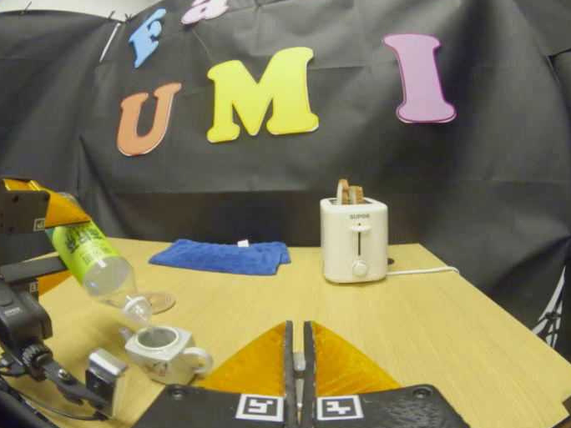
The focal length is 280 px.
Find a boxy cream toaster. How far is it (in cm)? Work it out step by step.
Position in the image: (352, 222)
Endpoints: (320, 241), (386, 239)
Size in the image = √((386 − 320)² + (241 − 239)²) = 66 px
Real size ≈ 12.6 cm
Distance = focal length × real size ÷ size in the image = 280 × 12.6 ÷ 66 = 53.5 cm
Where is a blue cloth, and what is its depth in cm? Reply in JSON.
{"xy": [255, 259], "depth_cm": 67.1}
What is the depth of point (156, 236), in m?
0.967
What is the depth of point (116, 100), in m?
0.956
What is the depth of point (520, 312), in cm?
59.4
